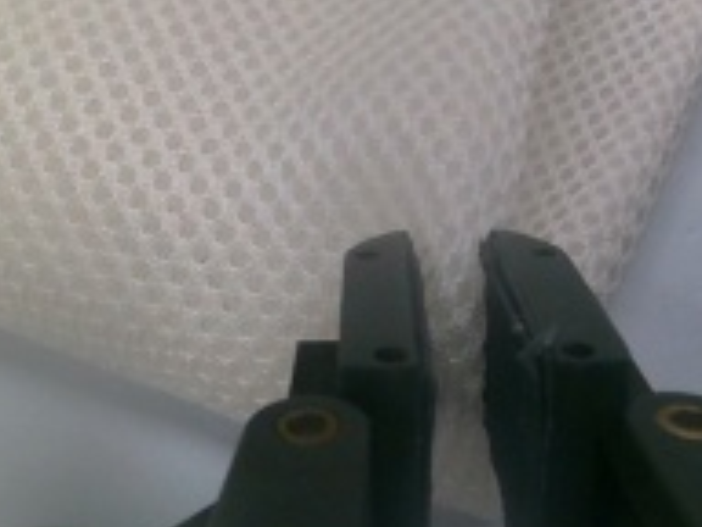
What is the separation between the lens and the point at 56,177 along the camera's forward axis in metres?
0.113

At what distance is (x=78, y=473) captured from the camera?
0.416ft

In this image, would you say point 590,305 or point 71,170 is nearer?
point 590,305

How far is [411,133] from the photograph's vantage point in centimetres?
11.5

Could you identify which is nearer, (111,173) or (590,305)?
(590,305)

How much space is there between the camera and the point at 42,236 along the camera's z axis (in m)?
0.112

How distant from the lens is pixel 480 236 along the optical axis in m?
0.109

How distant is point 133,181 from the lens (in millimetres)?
113

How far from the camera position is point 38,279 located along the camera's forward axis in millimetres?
113

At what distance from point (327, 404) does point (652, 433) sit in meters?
0.028

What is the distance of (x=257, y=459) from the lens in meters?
0.065

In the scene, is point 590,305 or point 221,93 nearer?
point 590,305

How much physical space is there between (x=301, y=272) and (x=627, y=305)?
57 millimetres

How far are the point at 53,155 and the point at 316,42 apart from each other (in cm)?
4.7

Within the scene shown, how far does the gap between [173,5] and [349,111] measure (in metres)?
0.040

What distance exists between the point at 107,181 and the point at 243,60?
1.25 inches

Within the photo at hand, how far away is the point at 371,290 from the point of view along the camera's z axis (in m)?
0.089

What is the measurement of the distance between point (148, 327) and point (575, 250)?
0.064 m

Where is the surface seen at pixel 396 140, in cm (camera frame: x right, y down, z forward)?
(0.7, -1.8, 11.5)

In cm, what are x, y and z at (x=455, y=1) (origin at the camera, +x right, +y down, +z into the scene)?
(1.8, -4.5, 13.5)

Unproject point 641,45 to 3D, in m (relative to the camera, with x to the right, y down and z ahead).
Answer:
(0.052, -0.039, 0.139)
